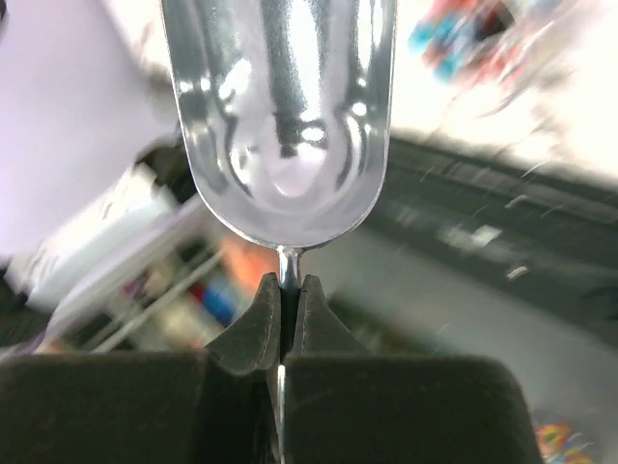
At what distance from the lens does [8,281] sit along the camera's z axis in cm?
44.0

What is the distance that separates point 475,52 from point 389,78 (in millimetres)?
181

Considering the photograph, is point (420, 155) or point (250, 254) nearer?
point (420, 155)

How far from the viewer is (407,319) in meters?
0.559

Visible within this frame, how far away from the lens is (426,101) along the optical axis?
299 mm

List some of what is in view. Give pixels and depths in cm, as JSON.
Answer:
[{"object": "metal scoop", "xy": [281, 116], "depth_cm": 10.7}]

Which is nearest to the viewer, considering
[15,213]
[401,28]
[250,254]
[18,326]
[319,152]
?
[319,152]

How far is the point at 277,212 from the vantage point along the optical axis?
0.383ft

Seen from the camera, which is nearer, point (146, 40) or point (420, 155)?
point (420, 155)

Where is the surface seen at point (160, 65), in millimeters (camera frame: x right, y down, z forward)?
(-243, -272, 606)

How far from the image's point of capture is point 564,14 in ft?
0.664

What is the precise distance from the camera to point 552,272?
0.316 meters

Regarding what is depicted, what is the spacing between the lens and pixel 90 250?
47.5 centimetres

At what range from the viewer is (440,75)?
27.6 cm

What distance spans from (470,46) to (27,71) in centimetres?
67.0

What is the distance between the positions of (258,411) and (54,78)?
0.764 metres

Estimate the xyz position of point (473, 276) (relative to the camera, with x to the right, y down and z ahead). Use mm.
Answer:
(168, 44, 391)

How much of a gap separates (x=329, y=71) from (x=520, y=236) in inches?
11.03
